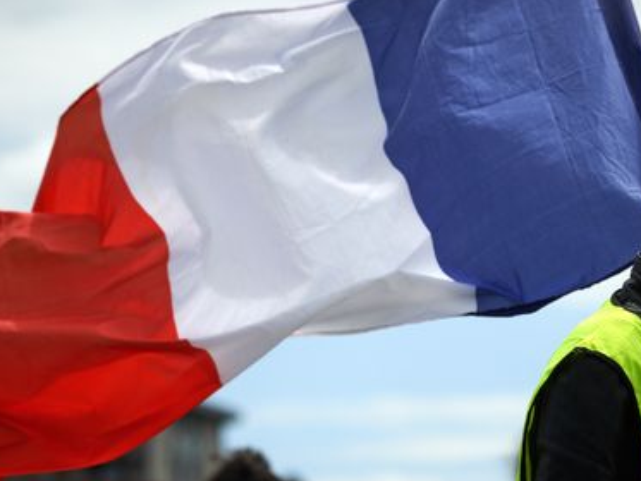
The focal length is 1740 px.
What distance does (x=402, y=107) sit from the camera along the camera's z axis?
5.65 meters

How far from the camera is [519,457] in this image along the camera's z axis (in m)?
3.59

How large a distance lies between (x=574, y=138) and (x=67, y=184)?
1.85 metres

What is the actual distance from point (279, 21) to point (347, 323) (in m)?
1.18

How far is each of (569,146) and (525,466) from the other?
1.81 metres

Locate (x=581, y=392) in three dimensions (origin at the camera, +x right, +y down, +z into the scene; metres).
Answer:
(0.52, 0.30, 3.43)

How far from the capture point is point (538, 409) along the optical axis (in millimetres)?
3503

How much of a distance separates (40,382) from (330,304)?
96cm

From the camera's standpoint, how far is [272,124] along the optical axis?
19.2 ft

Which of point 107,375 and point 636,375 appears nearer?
point 636,375

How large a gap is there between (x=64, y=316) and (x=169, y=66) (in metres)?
0.92

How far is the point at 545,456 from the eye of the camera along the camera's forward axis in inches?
133

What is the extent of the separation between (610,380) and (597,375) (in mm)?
29

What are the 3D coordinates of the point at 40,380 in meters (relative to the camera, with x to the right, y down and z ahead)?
(-0.88, 0.44, 5.52)

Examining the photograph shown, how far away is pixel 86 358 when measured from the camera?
555cm

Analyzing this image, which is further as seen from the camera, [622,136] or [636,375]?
[622,136]

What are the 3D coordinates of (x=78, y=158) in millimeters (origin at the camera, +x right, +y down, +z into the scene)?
(-835, -281, 6044)

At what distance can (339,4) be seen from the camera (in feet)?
19.5

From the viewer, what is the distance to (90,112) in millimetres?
6016

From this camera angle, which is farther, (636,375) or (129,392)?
(129,392)

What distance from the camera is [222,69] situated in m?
5.91
